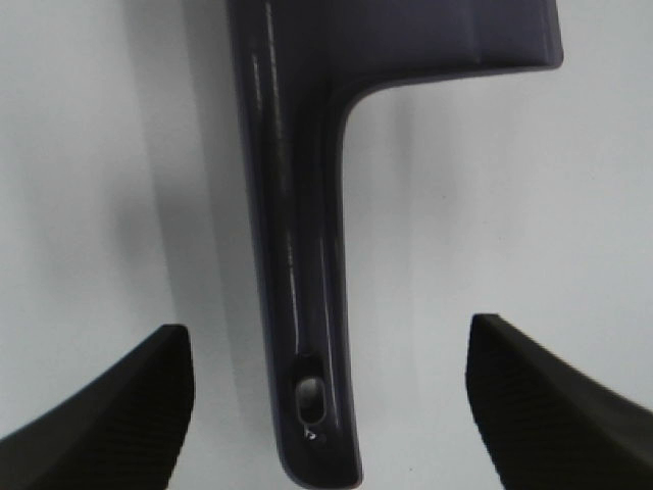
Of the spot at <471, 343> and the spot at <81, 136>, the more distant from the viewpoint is the spot at <81, 136>.
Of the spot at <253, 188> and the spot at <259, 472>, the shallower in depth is the spot at <253, 188>.
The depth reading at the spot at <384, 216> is 20cm.
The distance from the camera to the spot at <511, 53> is 18cm.
